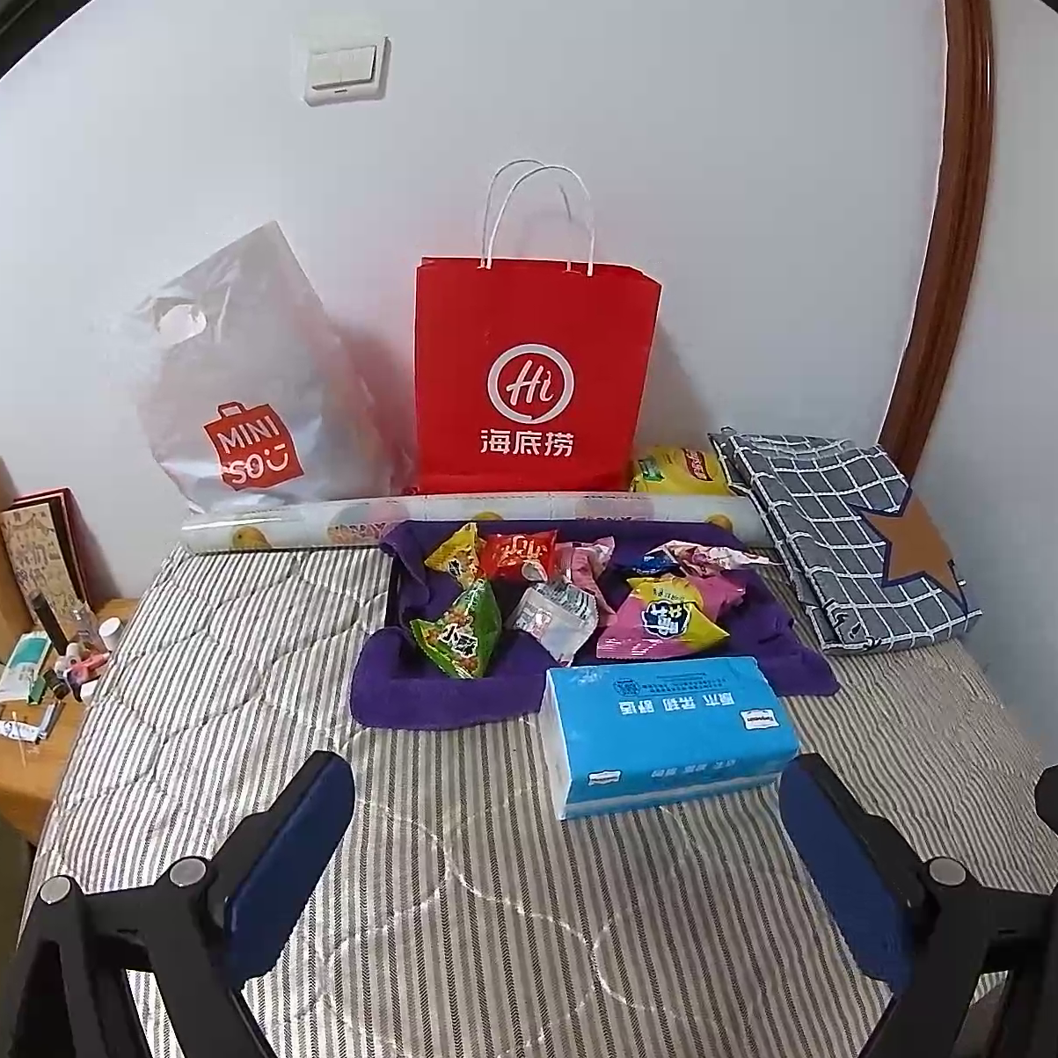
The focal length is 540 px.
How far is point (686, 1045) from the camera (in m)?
0.218
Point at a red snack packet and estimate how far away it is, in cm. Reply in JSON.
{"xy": [510, 557], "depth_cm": 42.6}
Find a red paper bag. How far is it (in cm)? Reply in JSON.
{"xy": [529, 354], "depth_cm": 47.7}
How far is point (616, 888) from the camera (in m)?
0.293
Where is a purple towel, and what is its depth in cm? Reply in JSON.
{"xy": [397, 688], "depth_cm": 35.0}
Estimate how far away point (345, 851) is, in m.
0.287
